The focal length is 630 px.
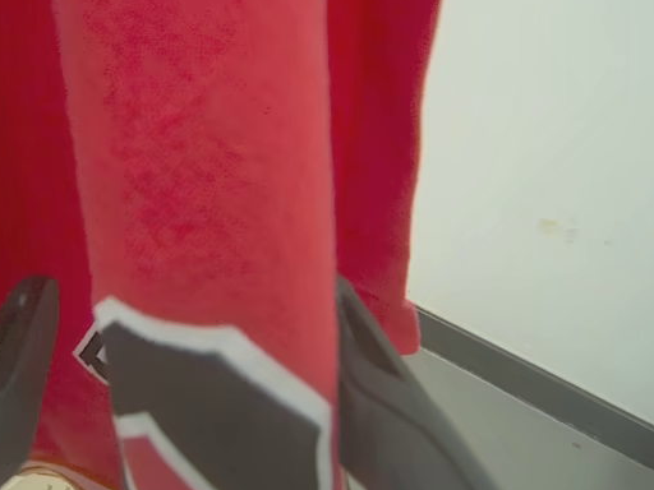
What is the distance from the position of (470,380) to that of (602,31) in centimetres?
37.8

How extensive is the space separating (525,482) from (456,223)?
0.846 feet

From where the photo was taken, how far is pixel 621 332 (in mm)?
601

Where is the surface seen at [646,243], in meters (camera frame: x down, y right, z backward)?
(-0.001, 0.252, -0.554)

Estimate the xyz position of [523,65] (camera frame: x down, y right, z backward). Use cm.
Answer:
(-14.4, 15.4, -54.7)

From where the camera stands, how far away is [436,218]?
2.173 feet

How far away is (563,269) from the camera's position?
1.991 feet

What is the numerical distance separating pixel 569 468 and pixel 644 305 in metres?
0.19

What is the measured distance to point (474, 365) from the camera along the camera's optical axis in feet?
2.34

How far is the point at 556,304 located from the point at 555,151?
0.490 ft

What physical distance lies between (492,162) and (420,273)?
15.2 centimetres

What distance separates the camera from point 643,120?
516 millimetres

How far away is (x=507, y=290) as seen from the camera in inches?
25.59

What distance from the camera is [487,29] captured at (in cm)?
55.1

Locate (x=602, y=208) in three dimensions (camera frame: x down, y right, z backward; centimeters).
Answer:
(-2.9, 22.1, -56.3)

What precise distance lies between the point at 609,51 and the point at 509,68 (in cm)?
7.5

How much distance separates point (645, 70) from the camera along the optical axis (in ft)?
1.64

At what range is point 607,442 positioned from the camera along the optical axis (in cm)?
65.5
